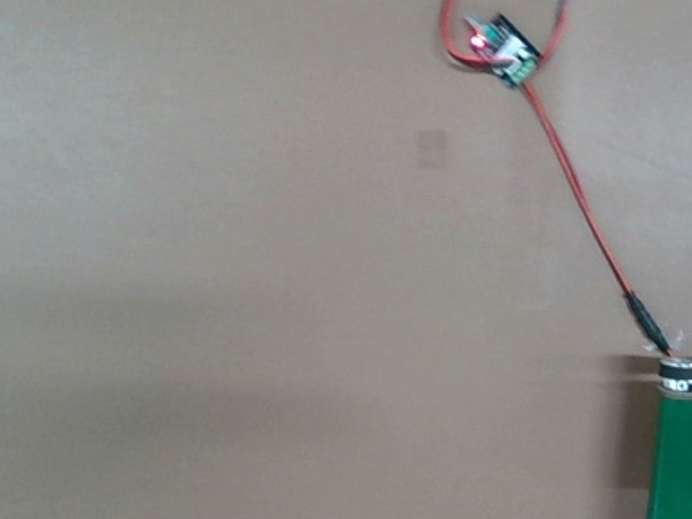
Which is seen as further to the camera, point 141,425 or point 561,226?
point 141,425

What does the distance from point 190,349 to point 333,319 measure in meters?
0.121

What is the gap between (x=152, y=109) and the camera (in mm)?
584

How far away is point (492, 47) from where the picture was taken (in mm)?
546

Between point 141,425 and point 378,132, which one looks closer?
point 378,132

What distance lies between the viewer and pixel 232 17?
1.878ft

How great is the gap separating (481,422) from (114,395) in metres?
0.308

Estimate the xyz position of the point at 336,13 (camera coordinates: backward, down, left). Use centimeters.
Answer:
(-56.4, -19.1, 0.5)

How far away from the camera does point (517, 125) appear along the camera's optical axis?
557 millimetres

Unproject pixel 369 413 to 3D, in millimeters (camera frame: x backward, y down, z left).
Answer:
(-587, 130, -20)

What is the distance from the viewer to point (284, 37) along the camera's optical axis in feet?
1.869

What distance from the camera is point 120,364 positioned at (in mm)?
603

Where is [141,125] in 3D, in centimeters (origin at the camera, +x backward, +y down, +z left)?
(-58.6, -10.4, 15.9)

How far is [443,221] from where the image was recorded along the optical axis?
22.38 inches

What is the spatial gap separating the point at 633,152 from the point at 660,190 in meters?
0.039

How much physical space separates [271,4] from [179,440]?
361 millimetres

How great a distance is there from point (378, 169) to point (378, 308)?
0.370 feet

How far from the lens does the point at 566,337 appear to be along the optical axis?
22.27 inches

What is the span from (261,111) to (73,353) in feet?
0.828

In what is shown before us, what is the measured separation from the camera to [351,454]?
591 millimetres
